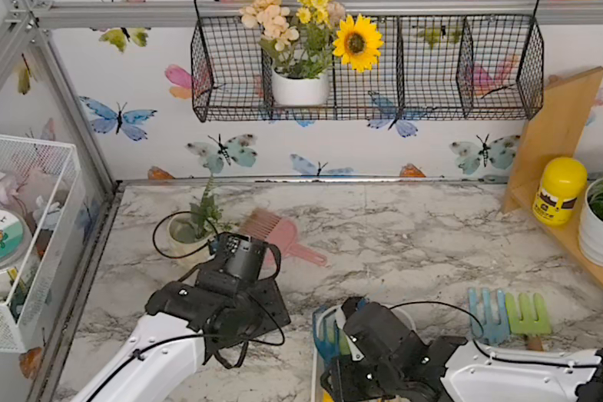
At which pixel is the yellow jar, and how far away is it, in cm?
(564, 177), 99.5 cm
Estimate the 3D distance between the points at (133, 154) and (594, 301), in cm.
95.7
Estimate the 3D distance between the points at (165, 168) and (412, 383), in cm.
81.0
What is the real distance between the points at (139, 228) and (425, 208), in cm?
58.2
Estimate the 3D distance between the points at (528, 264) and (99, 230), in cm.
87.8
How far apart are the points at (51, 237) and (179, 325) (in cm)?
27.4
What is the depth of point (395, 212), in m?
1.188
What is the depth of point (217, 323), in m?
0.590
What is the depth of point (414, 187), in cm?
123.9
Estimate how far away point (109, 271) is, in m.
1.094
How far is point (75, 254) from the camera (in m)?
1.174
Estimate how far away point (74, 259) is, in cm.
116.5
